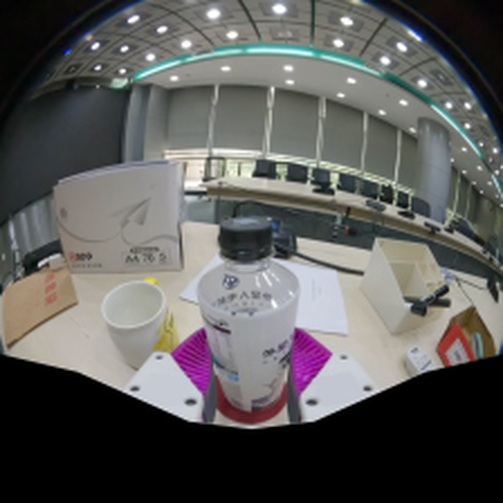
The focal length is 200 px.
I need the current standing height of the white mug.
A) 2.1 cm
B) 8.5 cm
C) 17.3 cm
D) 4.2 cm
B

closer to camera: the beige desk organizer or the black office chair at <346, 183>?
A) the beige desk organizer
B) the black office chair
A

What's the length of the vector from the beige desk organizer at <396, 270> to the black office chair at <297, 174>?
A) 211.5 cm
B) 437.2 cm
B

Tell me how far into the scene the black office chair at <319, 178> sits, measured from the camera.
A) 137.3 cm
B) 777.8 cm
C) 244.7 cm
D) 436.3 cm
D

